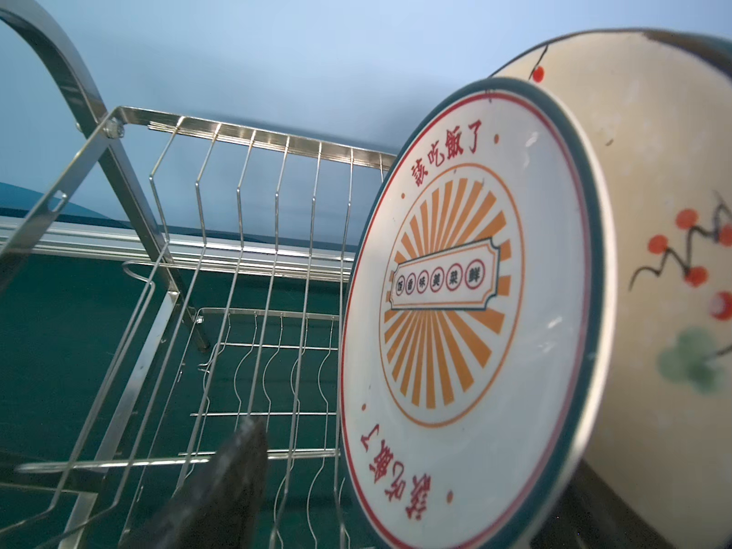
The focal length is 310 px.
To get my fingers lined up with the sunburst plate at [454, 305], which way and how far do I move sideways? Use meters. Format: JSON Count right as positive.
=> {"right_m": 0.028}
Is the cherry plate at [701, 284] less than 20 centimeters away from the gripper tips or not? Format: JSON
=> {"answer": true}
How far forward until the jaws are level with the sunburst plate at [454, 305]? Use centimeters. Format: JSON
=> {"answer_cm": 3.9}
